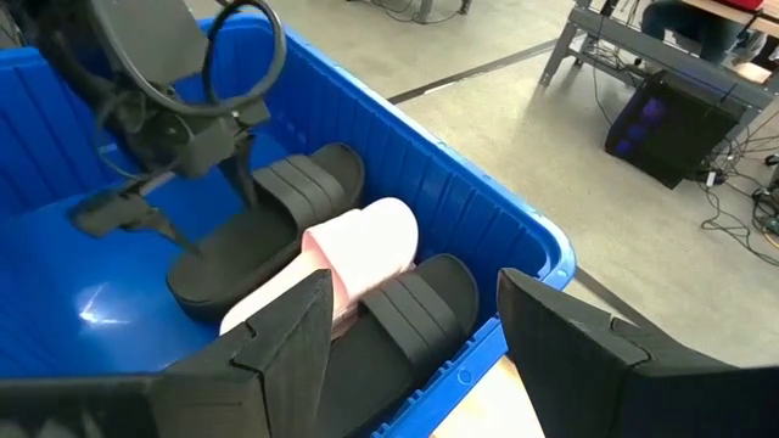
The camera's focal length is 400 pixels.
How far is it, along the gripper's heading, from the fingertips to the bin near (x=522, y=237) (mm)?
About 271 mm
In this wrist-cam shot, is the bin right of the fingers?
Yep
Q: how far are the fingertips from the black slide (mm)?
About 378 mm
